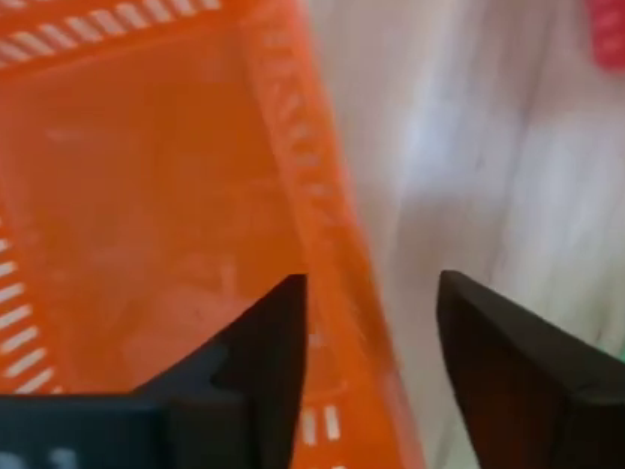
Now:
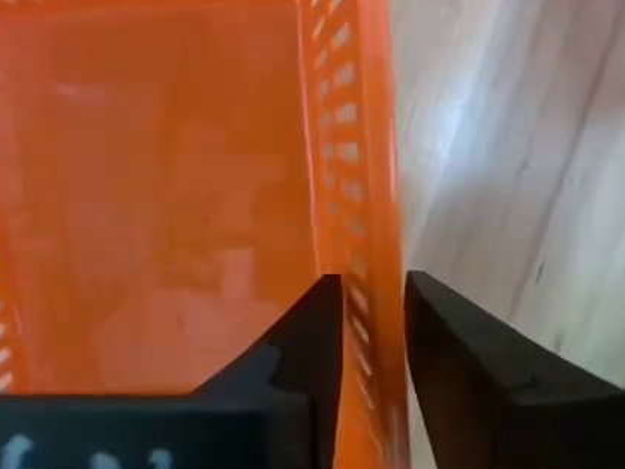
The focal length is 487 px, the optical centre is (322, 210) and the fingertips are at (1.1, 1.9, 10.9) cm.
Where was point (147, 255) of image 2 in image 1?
[157, 270]
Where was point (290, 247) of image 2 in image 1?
[273, 249]
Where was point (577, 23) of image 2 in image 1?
[513, 37]
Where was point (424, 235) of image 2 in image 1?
[400, 234]
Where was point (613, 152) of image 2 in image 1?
[555, 145]
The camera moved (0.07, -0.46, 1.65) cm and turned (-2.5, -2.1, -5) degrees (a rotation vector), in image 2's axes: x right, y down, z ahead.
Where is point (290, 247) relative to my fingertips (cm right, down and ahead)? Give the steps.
Match in image 1: (273, 249)
Lens distortion: small, but the point shifts too little to triangulate reliably
Depth ≈ 13.8 cm
Right of the camera = (x - centre x) · depth / focal length = (290 - 322) · 13.8 / 487 = -0.9 cm
Down from the camera = (y - centre y) · depth / focal length = (247 - 210) · 13.8 / 487 = 1.0 cm
From the fingertips = (right, down, depth) - fingertips = (-0.9, 1.0, 13.8) - (1.1, 1.9, 10.9) = (-2.0, -0.9, 2.9) cm
Between the fingers? no
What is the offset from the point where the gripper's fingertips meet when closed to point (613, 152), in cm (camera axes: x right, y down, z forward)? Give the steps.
Match in image 1: (555, 145)
Lens distortion: small
Corrected for the turn = (555, 145) rotated by (2.5, 2.1, 5) degrees = (585, 144)
Shift in x = 585 - 613 = -28 px
Pixels from centre = 585 - 322 = 263 px
Depth = (focal length · move right - pixels from centre · move ahead) / shift = (487 · 0.07 - 263 · 1.65) / (-28) = (34.09 - 433.95) / (-28) = -399.86 / (-28) = 14.3 cm
Right of the camera = (x - centre x) · depth / focal length = (613 - 322) · 14.3 / 487 = 8.5 cm
Down from the camera = (y - centre y) · depth / focal length = (152 - 210) · 14.3 / 487 = -1.7 cm
From the fingertips = (right, down, depth) - fingertips = (8.5, -1.7, 14.3) - (1.1, 1.9, 10.9) = (7.4, -3.6, 3.4) cm
Between the fingers? no
